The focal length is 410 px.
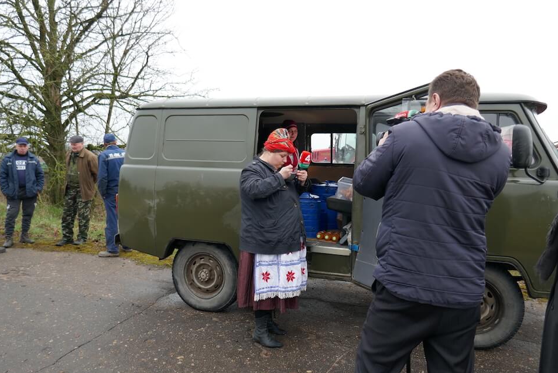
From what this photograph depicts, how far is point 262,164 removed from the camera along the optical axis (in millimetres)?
3527

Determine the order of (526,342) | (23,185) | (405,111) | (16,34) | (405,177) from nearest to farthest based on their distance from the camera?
(405,177) < (405,111) < (526,342) < (23,185) < (16,34)

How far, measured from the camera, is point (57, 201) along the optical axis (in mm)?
11271

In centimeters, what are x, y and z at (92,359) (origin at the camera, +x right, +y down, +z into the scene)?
(-155, 143, 338)

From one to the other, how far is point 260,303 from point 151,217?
5.62 ft

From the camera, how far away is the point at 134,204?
4558mm

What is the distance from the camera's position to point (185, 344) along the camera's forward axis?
12.0ft

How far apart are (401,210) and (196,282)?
3172 mm

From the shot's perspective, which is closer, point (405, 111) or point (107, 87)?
point (405, 111)

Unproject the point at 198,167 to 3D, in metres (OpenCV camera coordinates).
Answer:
(-0.86, -0.20, 4.34)

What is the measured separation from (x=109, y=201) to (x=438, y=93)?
6128 mm

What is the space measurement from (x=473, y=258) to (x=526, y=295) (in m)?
3.83

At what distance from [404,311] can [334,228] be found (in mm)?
2922

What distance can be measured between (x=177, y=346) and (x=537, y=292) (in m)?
3.06

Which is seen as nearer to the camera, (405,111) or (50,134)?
(405,111)

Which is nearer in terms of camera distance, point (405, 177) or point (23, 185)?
point (405, 177)

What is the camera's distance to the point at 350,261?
3.90 metres

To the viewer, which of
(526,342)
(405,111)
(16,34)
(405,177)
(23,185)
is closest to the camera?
(405,177)

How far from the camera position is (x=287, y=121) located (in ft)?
17.6

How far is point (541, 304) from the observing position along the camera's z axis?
15.8ft

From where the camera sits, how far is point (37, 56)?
10.7 metres

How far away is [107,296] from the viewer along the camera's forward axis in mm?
4918

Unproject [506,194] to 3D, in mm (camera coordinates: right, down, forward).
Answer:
(1855, 64, 3322)
